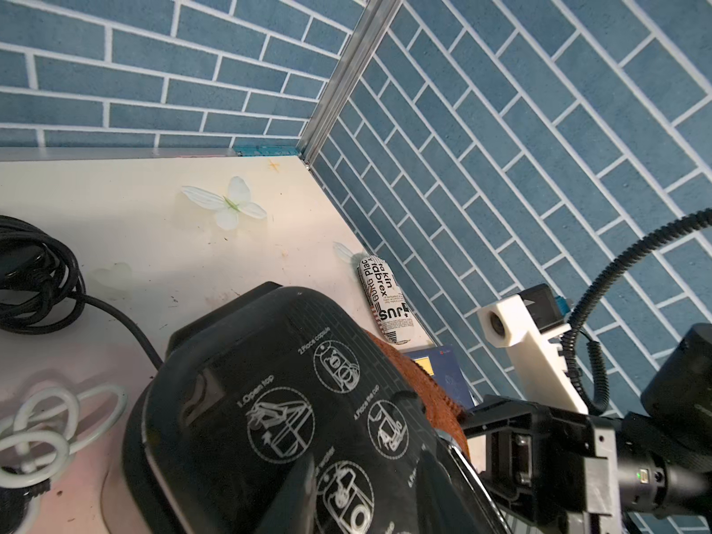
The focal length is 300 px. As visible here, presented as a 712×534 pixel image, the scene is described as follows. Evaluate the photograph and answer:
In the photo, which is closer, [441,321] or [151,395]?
[151,395]

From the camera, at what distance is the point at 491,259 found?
0.518 meters

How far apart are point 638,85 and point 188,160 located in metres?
0.599

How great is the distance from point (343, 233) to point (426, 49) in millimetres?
311

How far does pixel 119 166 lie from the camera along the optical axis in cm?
38.9

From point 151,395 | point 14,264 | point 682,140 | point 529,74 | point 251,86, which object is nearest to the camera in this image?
point 151,395

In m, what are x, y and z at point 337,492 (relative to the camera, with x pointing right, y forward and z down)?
(-0.006, 0.092, 0.068)

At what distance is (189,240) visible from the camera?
1.273 feet

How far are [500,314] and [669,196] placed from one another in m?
0.364

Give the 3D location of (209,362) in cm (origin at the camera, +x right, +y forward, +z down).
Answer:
(-5.0, 10.2, 3.1)

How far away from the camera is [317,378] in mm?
113

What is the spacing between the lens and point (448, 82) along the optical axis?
486mm

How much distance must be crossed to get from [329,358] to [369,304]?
39.6cm

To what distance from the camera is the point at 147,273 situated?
0.338 m

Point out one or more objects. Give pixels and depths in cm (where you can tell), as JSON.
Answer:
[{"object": "printed packet", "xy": [386, 300], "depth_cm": 49.7}, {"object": "white cord", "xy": [35, 434]}, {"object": "coiled black cord", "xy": [7, 272]}]

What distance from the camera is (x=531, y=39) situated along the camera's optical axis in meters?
0.413

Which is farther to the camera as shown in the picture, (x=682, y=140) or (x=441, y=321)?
(x=441, y=321)

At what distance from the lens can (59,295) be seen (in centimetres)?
26.7
